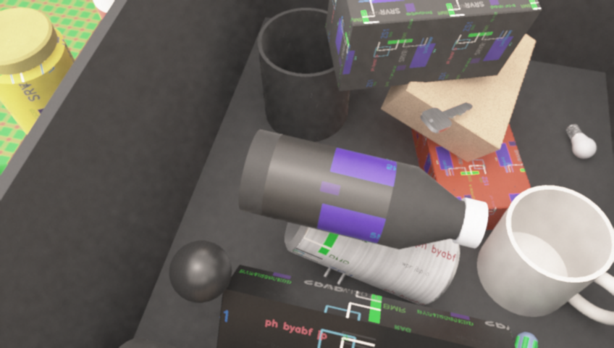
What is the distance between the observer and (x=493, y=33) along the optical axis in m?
0.360

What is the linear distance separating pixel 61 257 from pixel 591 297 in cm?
40.4

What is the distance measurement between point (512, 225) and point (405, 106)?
14.3 cm

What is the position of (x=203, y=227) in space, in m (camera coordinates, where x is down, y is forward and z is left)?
(0.048, 0.469, 0.093)

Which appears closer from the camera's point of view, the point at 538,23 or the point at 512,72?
the point at 512,72

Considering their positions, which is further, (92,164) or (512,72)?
(512,72)

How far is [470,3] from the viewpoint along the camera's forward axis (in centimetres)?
34.2

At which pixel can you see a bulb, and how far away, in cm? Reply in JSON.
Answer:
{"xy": [581, 143], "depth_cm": 49.5}

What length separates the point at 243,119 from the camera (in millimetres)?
534

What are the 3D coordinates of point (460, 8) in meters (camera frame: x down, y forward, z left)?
(-0.108, 0.340, -0.101)

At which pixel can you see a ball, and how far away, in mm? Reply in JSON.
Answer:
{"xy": [200, 271], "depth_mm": 318}

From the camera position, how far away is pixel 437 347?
0.327 m

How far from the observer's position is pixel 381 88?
55.6 cm

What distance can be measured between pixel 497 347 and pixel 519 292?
85mm

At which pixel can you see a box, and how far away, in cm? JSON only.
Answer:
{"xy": [423, 39], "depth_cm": 35.4}

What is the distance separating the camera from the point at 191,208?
1.572 feet

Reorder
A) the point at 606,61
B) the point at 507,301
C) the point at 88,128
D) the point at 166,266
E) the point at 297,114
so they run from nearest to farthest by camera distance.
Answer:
the point at 88,128, the point at 507,301, the point at 166,266, the point at 297,114, the point at 606,61

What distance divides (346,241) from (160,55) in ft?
0.608

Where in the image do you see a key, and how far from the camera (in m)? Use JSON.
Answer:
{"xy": [442, 117], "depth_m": 0.391}

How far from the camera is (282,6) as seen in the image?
0.596 metres

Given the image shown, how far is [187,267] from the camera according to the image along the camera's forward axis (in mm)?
319
